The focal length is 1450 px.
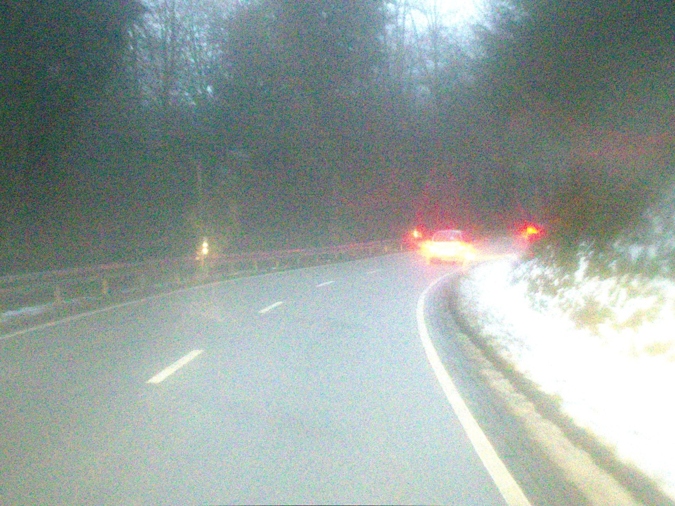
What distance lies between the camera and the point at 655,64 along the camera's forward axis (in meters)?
40.3

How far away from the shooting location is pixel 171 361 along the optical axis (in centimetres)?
1618

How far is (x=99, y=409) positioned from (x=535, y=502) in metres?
4.99

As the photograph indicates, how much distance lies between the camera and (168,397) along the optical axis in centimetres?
1299

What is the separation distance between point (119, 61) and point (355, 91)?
1155 inches

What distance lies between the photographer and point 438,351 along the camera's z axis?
770 inches

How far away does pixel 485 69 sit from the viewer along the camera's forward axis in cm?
5411

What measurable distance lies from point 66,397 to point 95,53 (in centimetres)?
2997

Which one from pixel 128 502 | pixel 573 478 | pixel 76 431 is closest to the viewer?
pixel 128 502

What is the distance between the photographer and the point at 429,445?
1060 cm

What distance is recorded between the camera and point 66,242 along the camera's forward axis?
137 feet

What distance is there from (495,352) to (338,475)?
9.28 m

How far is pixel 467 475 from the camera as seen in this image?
30.7ft

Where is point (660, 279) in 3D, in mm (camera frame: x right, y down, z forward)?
(3873, 320, 17396)

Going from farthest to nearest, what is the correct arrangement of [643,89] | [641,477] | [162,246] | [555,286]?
[162,246] > [643,89] > [555,286] > [641,477]

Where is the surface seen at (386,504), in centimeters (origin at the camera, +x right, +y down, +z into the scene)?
(28, 143, 829)

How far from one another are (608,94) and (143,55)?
45.2 ft

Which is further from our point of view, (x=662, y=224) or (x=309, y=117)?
(x=309, y=117)

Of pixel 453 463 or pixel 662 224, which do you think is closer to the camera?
pixel 453 463

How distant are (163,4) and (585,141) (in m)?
12.6

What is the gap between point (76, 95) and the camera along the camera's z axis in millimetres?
42078

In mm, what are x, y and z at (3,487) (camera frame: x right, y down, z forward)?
(-1945, 1358, 8398)

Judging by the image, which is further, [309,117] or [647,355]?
[309,117]
